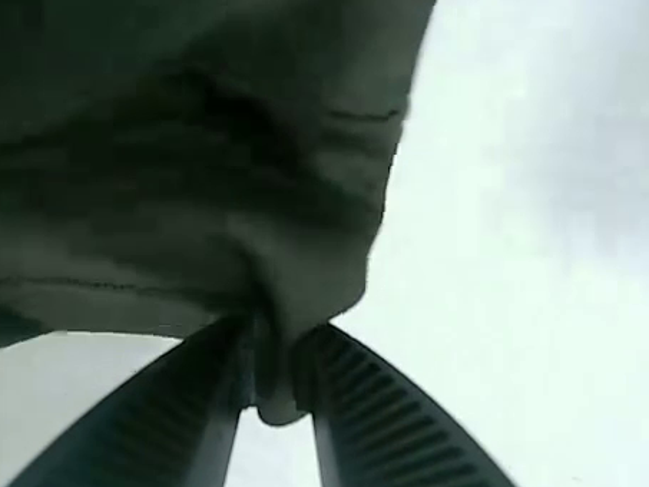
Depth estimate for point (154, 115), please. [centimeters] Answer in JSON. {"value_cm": 14.0}
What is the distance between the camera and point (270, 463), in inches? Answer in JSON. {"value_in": 7.1}
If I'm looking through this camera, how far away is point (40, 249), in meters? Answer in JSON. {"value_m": 0.149}
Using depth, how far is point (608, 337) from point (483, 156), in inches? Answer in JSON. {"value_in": 2.3}
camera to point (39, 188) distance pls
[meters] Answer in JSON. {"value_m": 0.146}
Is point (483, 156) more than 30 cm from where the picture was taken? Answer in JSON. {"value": false}
